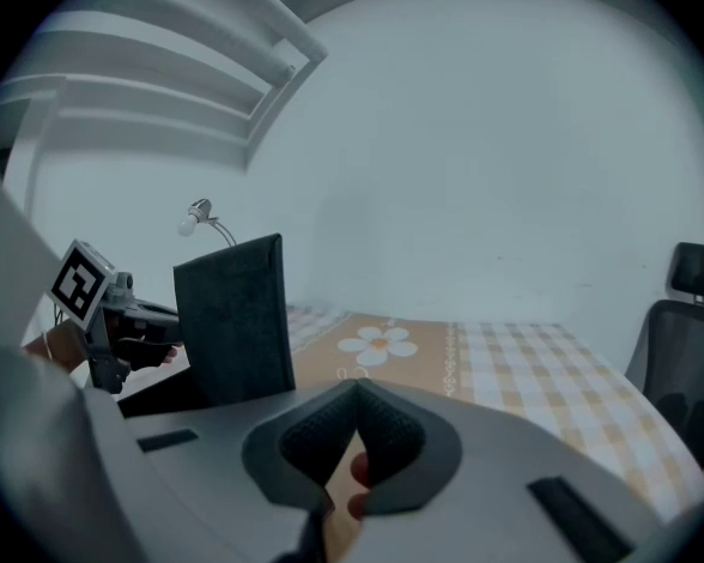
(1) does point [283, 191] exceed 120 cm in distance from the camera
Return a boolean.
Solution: False
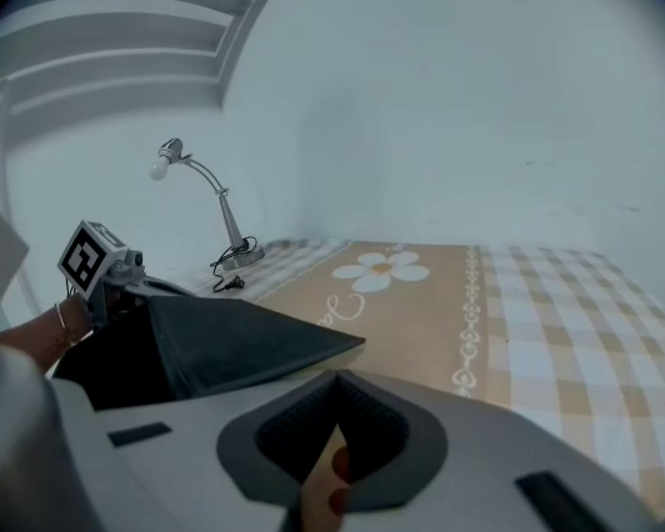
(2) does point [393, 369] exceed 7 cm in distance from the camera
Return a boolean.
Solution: True
